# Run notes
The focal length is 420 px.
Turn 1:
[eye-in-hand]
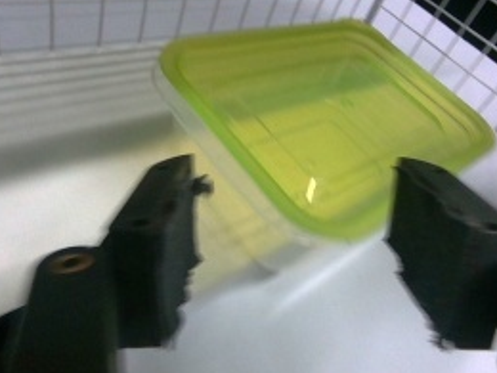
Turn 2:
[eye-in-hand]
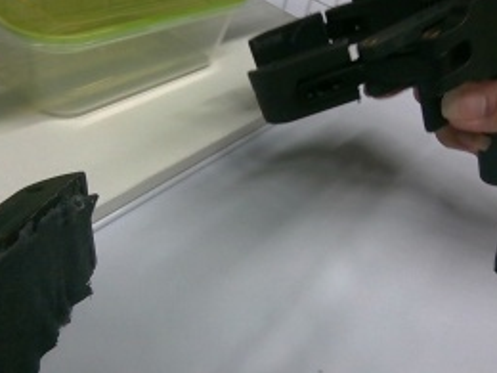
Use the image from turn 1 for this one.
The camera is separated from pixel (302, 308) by 19 centimetres.
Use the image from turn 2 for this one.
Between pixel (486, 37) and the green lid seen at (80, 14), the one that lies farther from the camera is the green lid seen at (80, 14).
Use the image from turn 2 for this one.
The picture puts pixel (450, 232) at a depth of 24 centimetres.
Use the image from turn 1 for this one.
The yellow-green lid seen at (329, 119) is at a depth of 21 centimetres.
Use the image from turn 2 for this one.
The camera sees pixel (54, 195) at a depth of 7 centimetres.
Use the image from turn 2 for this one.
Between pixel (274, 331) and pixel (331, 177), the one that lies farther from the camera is pixel (331, 177).
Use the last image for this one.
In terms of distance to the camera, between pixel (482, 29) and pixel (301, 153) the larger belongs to pixel (301, 153).
